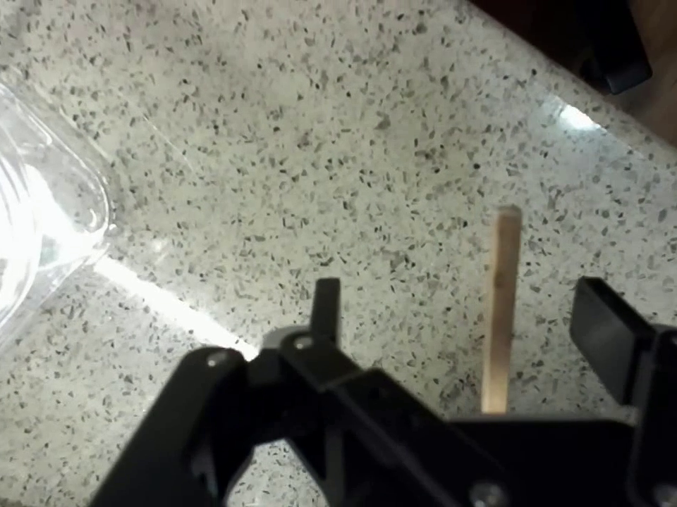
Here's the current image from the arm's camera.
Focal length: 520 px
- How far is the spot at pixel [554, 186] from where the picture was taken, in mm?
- approx. 229 millimetres
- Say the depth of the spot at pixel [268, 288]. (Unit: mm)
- approx. 247 millimetres
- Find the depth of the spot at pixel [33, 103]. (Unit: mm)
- approx. 242 millimetres
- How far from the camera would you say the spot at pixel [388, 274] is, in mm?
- approx. 240 millimetres
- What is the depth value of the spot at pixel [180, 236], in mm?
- approx. 246 millimetres
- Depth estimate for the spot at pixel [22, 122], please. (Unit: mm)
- approx. 244 millimetres
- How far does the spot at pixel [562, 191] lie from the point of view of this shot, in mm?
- approx. 229 millimetres
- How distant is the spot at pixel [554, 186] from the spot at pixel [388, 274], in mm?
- approx. 85 millimetres
